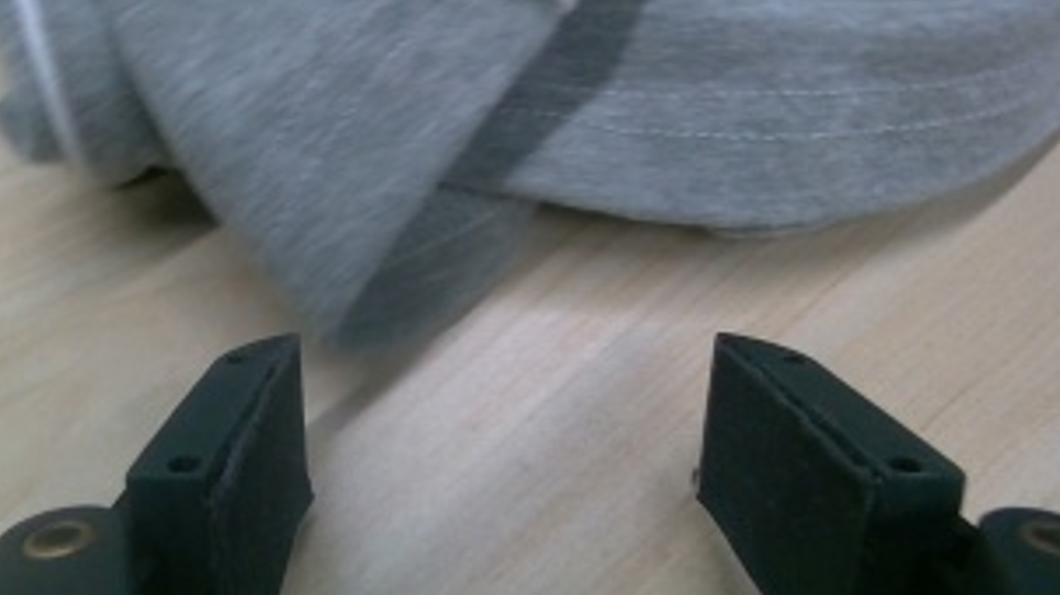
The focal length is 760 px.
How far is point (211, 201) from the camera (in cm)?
11.0
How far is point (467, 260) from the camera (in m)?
0.13
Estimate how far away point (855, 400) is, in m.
0.08
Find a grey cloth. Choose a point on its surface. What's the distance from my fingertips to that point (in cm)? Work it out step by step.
Where the fingertips would meet: at (495, 394), depth ≈ 11.4 cm
Grey cloth: at (792, 75), depth ≈ 12.2 cm
Forward = object depth - fingertip depth = 12.2 - 11.4 = 0.8 cm
Right of the fingertips ≈ 4.9 cm
Down from the fingertips ≈ -5.1 cm
Total distance = √(forward² + right² + down²) = √(0.8² + 4.9² + (-5.1)²) = 7.1 cm
